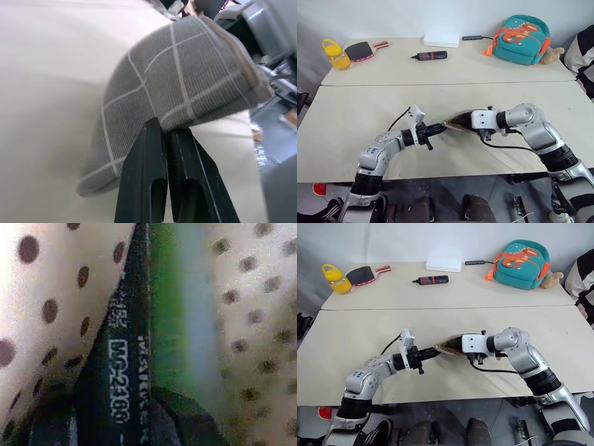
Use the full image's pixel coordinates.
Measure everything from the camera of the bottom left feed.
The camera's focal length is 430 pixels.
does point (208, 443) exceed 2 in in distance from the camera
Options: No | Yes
Yes
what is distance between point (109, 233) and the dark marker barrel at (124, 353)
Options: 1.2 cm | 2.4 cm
2.4 cm
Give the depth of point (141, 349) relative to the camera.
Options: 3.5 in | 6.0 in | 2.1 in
3.5 in
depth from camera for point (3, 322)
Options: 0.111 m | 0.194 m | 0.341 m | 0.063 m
0.063 m
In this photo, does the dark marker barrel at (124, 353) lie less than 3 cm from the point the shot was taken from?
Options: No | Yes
No
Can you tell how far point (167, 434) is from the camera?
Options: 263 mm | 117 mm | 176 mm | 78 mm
78 mm
